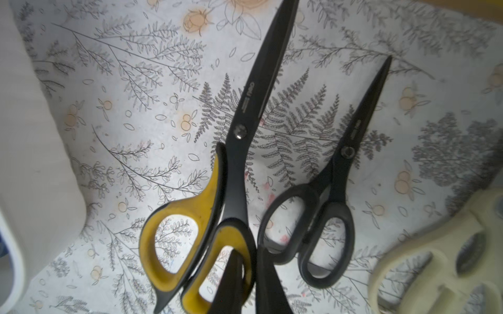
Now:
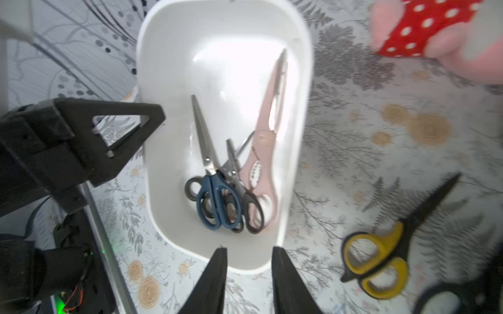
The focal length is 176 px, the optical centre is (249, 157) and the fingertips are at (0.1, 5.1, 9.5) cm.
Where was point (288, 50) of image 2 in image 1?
out of view
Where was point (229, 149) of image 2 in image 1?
out of view
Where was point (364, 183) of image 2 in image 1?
[188, 100]
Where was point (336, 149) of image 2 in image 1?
[142, 61]
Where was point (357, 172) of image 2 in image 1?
[176, 87]
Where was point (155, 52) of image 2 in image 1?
out of view
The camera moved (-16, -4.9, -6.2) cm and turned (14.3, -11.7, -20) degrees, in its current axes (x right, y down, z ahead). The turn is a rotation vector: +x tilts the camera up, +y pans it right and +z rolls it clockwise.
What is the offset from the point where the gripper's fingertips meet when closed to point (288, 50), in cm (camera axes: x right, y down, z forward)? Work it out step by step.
Match in image 1: out of view, so can't triangulate
Depth ≈ 18.7 cm
Right of the camera ≈ 4.1 cm
Down from the camera ≈ -10.6 cm
Offset = (right, down, depth) − fingertips = (4.1, -10.6, 18.7) − (0.1, 5.1, 9.5) = (4.0, -15.7, 9.2) cm
Between the fingers? no
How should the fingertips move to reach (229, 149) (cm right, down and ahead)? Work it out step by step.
Match in image 1: out of view, so can't triangulate
Depth ≈ 22.8 cm
Right of the camera ≈ -2.5 cm
Down from the camera ≈ -0.9 cm
Offset = (right, down, depth) − fingertips = (-2.5, -0.9, 22.8) − (0.1, 5.1, 9.5) = (-2.6, -6.0, 13.3) cm
Between the fingers? no
